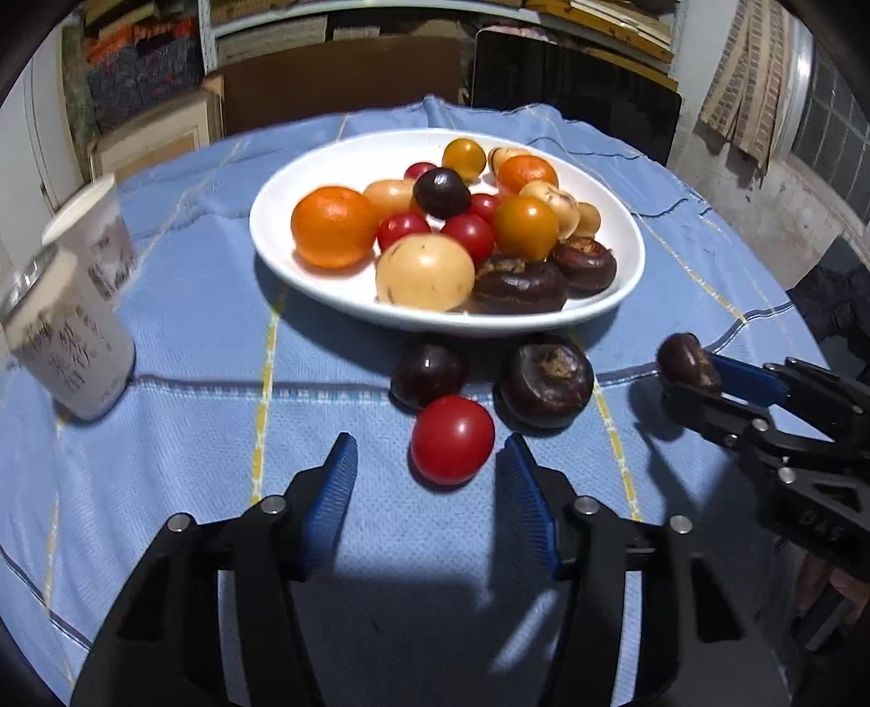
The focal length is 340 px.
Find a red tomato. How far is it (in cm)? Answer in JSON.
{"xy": [454, 433], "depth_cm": 10.7}
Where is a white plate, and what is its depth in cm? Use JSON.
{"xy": [352, 163], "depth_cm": 24.1}
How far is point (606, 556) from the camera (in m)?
0.056
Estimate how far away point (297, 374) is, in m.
0.143
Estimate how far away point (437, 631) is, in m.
0.089
